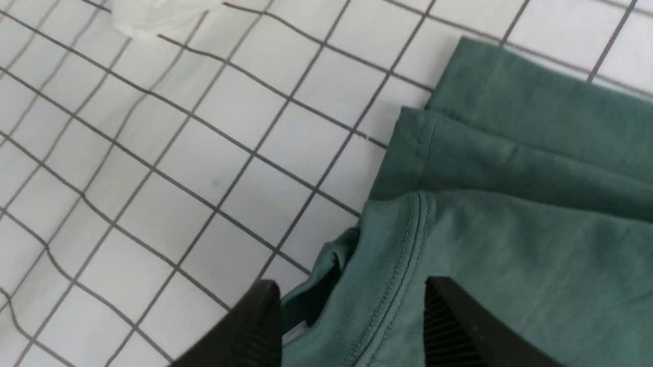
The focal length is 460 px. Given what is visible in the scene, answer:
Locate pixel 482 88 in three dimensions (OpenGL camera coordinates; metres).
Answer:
(0.072, 0.051, -0.229)

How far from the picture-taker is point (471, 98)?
0.229 meters

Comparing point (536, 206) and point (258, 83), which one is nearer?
point (536, 206)

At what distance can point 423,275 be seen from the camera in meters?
0.187

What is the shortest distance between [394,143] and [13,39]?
0.340 m

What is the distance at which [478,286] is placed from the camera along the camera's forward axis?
7.30 inches

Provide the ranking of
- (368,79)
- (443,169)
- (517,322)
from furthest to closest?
1. (368,79)
2. (443,169)
3. (517,322)

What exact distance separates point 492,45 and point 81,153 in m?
0.265

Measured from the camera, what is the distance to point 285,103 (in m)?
0.273

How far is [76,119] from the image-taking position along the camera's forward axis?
0.324 meters

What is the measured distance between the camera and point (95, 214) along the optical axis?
0.282 meters

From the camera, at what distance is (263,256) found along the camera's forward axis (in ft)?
0.819

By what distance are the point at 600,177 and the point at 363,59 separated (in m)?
0.138

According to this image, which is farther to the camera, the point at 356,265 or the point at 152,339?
the point at 152,339

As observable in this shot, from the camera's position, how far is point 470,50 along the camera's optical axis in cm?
24.0

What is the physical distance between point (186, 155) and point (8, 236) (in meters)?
0.142

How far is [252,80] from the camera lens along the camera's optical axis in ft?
0.926

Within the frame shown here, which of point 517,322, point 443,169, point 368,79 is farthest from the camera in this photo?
point 368,79

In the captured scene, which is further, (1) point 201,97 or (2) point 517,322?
(1) point 201,97

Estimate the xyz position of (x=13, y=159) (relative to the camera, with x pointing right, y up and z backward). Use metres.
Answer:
(-0.230, 0.023, -0.331)

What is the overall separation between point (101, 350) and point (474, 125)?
9.35 inches

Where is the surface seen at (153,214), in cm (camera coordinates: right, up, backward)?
(-10.8, -1.4, -27.5)

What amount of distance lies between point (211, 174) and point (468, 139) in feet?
0.484
